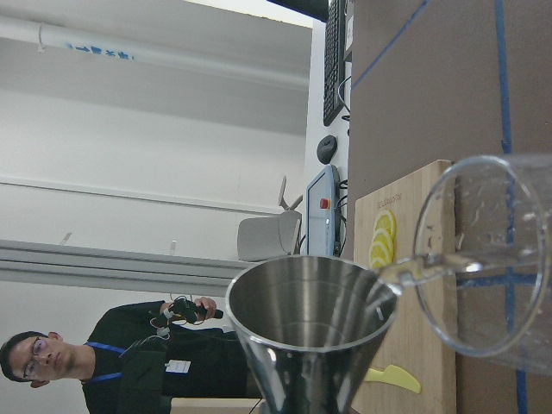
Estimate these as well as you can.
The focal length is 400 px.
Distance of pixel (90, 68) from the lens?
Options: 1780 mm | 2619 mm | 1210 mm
2619 mm
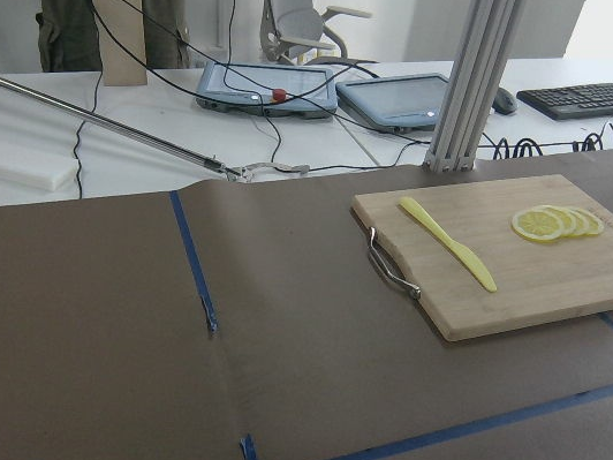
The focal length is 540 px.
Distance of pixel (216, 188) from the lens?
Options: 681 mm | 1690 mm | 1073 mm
681 mm
